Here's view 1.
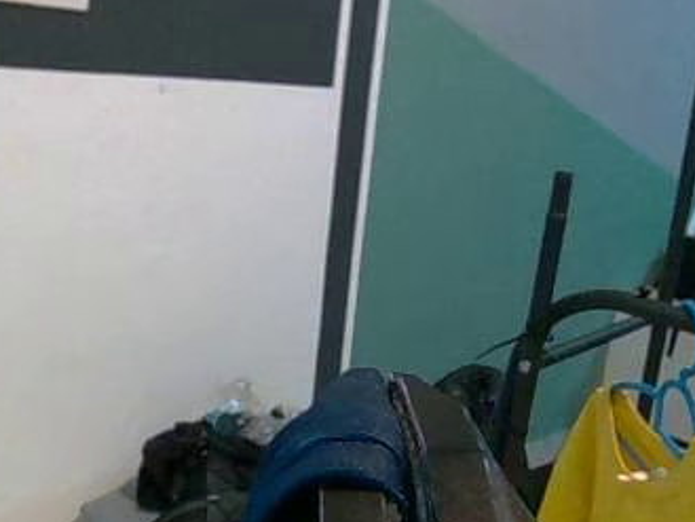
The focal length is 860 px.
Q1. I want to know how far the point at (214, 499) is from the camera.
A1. 46.4 inches

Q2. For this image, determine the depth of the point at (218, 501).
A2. 46.4 inches

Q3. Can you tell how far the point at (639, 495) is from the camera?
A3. 25.1 inches

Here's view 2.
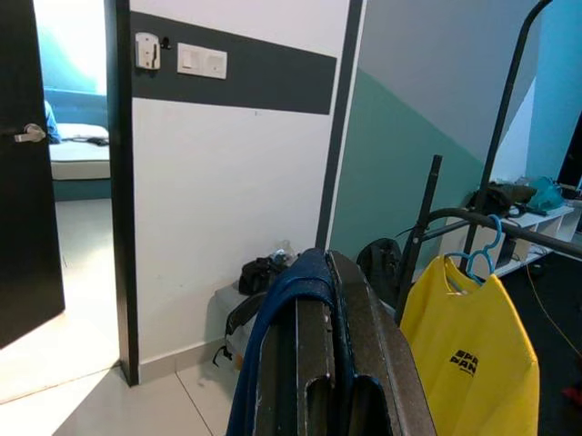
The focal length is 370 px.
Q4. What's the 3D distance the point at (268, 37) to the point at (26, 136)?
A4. 34.9 inches

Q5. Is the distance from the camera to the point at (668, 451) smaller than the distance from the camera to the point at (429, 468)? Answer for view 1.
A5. no

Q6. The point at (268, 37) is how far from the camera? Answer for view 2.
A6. 43.8 inches

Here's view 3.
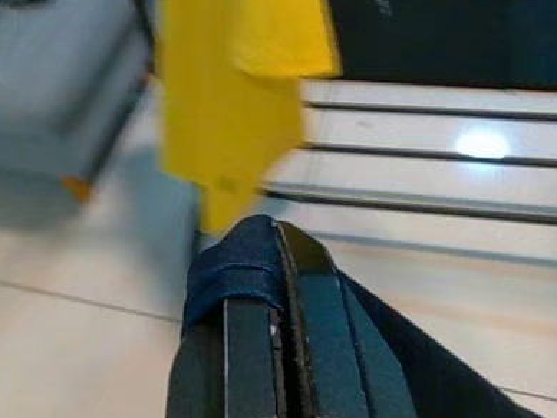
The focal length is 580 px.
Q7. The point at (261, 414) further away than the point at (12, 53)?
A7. no

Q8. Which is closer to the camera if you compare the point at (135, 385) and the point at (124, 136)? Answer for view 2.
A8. the point at (124, 136)

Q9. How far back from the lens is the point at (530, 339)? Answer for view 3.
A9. 35.2 inches

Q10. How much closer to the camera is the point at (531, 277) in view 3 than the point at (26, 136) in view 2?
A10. 11.8 inches

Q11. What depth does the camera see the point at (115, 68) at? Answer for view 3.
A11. 39.3 inches

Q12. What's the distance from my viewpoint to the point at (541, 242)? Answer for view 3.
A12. 38.2 inches

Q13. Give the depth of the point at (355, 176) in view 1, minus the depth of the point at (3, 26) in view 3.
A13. 21.8 inches

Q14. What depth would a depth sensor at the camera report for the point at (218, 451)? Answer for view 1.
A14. 48.2 inches

